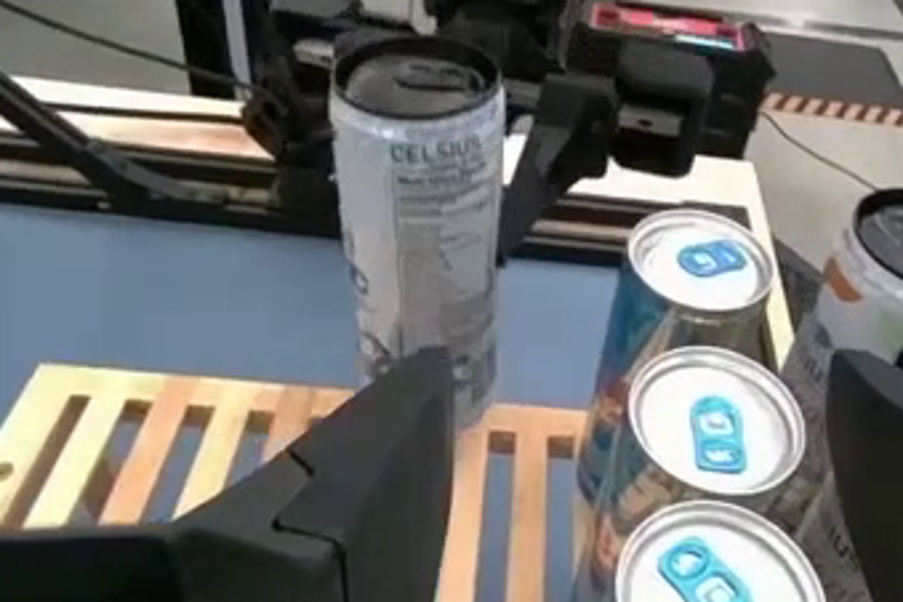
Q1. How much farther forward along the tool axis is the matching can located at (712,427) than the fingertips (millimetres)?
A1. Roughly 113 millimetres ahead of the tips.

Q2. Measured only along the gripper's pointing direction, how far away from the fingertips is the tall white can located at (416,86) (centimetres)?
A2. That'd be 18.3 centimetres.

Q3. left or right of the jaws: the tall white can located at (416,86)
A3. Left, I think.

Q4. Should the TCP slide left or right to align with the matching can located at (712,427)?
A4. My answer: right.

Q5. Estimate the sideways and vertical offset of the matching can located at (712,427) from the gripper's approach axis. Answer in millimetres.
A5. You'd move 27 millimetres right and 79 millimetres down.

